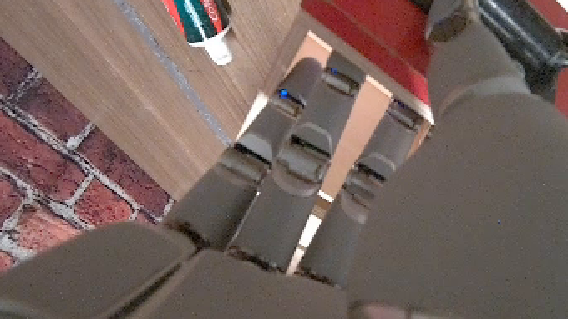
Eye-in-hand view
How far is the point at (x=558, y=283) from where the picture was taken?
A) 20 mm B) 14 mm C) 40 mm D) 29 mm
Answer: C
Give me the range from the camera to the point at (x=441, y=24).
A) 208 mm B) 816 mm C) 105 mm D) 412 mm
Answer: C
how far away is the point at (x=122, y=14) from the camera in this shot
A) 394 mm B) 790 mm
Answer: A
How far off is the point at (x=304, y=166) from whoever took this picture?
A) 229 mm B) 113 mm C) 161 mm D) 327 mm
Answer: B
What's the distance between the point at (x=20, y=246) and the point at (x=545, y=57)?
A) 1181 mm B) 652 mm
Answer: B
what depth is the point at (x=37, y=86) at
A) 591 mm B) 290 mm
Answer: A
Can you tell how far the point at (x=20, y=246) is from the camera?
A) 1102 mm B) 583 mm C) 2086 mm
Answer: B
